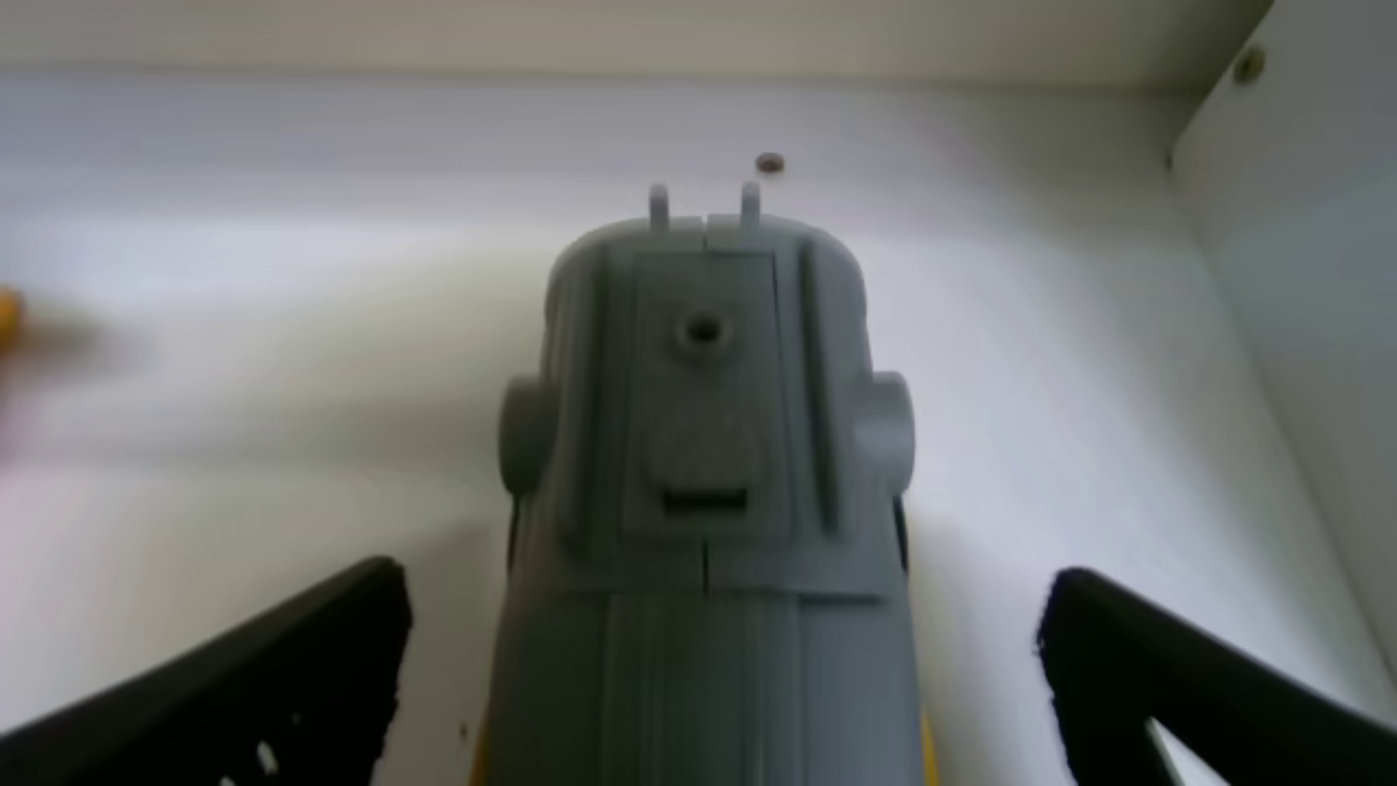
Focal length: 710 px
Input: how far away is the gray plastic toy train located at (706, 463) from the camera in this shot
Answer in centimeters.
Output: 6.9
